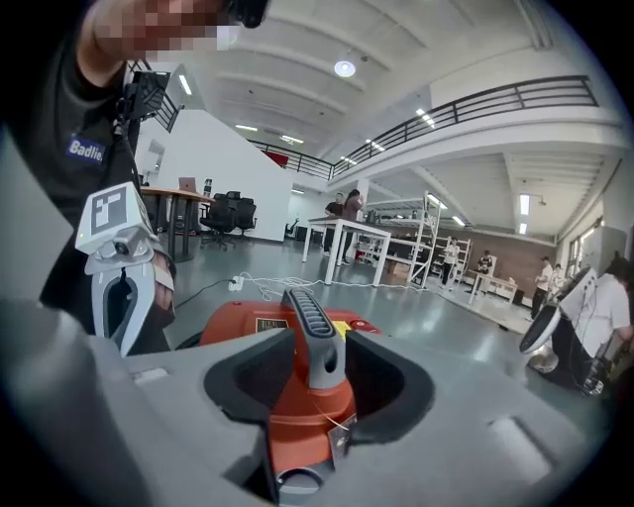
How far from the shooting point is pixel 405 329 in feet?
2.727

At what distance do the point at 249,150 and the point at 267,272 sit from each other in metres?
3.484

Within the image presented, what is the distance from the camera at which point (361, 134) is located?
488.2 centimetres

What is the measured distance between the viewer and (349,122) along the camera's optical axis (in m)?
4.326

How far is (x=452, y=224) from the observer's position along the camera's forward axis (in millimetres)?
4666

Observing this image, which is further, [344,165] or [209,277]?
[344,165]

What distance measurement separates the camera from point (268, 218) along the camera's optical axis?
3.719m

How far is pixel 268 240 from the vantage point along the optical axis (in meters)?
3.946

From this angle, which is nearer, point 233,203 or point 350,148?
point 233,203

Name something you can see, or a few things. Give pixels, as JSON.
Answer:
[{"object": "grey ribbed handle", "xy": [309, 332]}]

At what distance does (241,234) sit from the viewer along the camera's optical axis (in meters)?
3.550

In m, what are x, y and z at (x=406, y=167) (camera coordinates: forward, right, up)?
(2.421, 1.680, 1.632)

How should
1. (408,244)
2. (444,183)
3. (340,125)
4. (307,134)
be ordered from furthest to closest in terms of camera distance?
(307,134)
(340,125)
(444,183)
(408,244)

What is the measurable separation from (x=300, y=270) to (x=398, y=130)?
3854 millimetres

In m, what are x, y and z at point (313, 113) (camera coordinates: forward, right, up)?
(4.593, -0.251, 5.454)

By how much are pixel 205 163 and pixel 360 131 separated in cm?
499.4

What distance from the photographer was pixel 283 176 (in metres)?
3.646

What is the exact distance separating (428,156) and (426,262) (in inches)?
72.24
